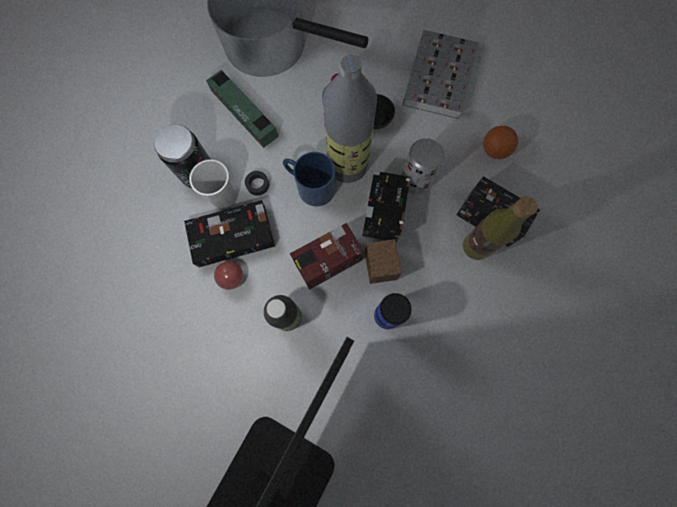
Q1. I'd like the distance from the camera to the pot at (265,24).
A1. 958 millimetres

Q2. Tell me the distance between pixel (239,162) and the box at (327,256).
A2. 316 millimetres

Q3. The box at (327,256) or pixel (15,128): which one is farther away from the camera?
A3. Pixel (15,128)

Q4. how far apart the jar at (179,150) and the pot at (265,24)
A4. 446 millimetres

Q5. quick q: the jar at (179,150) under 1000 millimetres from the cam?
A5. Yes

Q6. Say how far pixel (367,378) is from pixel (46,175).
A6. 818 millimetres

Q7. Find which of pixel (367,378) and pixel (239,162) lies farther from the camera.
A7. Pixel (239,162)

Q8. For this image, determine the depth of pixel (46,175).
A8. 868 millimetres

